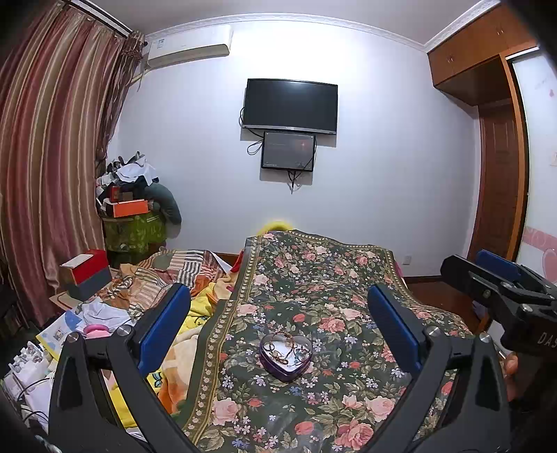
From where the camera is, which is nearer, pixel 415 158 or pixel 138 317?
pixel 138 317

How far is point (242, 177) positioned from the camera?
1670 millimetres

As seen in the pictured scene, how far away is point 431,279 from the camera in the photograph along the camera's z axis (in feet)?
6.008

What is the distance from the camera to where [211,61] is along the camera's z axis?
1.441 metres

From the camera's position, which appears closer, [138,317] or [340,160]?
[138,317]

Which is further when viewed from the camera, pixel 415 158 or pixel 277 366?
pixel 415 158

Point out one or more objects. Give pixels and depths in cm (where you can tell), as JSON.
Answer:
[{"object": "curtain", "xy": [52, 157]}, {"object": "floral cloth", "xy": [313, 279], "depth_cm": 79.8}, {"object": "orange box", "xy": [129, 207], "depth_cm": 125.2}, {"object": "wardrobe", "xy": [494, 157]}, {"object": "purple heart-shaped tin", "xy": [285, 357], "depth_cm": 33.3}]

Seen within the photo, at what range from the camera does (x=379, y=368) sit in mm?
321

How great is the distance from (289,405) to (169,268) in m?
1.006

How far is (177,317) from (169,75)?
7.345 ft

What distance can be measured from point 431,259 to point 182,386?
7.553ft

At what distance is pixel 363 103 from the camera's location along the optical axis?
1494 mm

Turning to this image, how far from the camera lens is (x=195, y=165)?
1.652m

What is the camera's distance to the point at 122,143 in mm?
1598

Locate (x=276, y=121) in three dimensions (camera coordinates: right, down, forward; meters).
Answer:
(-0.024, -0.788, 1.504)

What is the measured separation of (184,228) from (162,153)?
70.9 centimetres

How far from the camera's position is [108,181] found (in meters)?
1.342

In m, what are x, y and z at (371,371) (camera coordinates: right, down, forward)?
(0.182, 0.289, 0.318)
